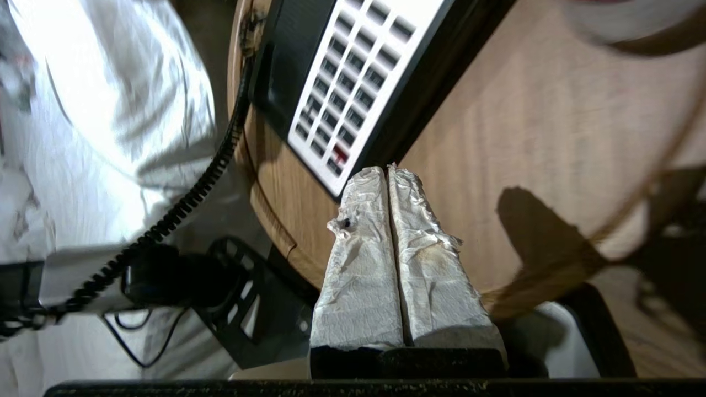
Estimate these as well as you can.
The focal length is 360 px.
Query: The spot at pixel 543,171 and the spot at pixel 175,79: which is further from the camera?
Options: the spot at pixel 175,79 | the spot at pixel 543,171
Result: the spot at pixel 175,79
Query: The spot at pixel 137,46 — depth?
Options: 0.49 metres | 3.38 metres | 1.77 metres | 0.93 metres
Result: 0.49 metres
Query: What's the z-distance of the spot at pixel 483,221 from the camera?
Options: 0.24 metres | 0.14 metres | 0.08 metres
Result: 0.24 metres
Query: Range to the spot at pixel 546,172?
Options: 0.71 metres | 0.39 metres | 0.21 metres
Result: 0.21 metres
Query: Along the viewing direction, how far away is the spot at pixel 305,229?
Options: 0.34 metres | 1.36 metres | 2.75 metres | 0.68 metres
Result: 0.34 metres
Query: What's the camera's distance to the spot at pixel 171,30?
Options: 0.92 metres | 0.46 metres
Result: 0.46 metres
